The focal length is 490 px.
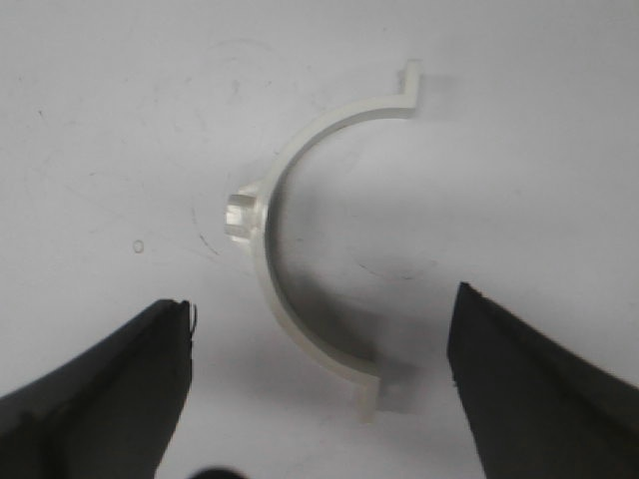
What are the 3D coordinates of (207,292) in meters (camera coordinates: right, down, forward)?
(-0.051, 0.034, 0.221)

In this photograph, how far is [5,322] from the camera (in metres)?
0.220

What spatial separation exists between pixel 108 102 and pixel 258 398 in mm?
150

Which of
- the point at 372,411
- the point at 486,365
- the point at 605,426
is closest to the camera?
the point at 605,426

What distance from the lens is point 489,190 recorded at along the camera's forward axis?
222 millimetres

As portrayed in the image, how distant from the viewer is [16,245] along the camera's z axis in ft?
0.727

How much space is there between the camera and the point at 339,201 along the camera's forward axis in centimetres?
22.2

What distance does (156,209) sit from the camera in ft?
0.728

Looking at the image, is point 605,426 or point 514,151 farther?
point 514,151

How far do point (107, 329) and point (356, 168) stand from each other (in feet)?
0.438

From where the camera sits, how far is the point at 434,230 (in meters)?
0.221

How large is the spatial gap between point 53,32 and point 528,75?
21.7 cm

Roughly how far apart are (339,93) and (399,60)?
0.031 m

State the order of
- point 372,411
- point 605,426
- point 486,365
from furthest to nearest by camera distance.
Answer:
point 372,411
point 486,365
point 605,426

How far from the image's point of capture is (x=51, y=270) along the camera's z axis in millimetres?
221

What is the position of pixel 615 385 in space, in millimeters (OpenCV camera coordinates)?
(45, 26, 76)

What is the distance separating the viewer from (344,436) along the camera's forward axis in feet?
0.719

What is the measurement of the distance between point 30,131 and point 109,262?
0.229 ft

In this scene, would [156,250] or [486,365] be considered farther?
[156,250]

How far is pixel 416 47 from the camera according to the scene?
0.224 metres

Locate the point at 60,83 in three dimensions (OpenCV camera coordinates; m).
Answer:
(-0.118, -0.061, 0.224)

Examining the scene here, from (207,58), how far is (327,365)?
0.147 metres
